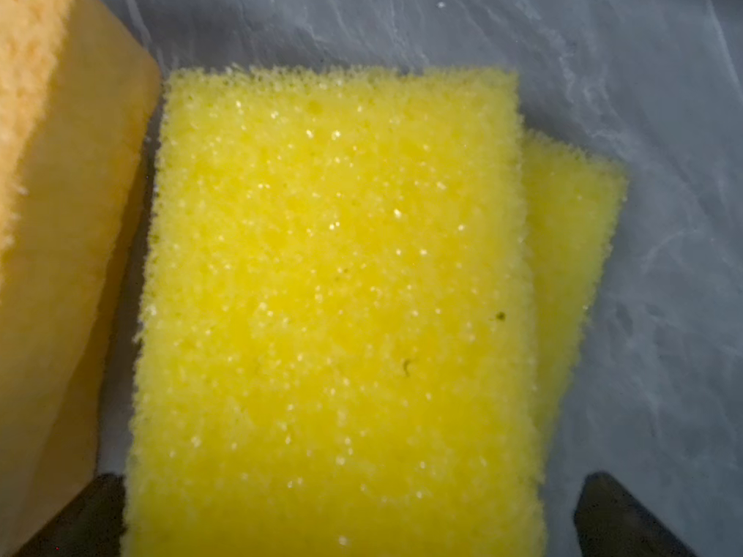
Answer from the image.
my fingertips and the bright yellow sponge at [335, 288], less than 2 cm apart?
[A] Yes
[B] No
B
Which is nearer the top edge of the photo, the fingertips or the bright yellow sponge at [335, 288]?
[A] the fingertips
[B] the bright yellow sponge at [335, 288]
B
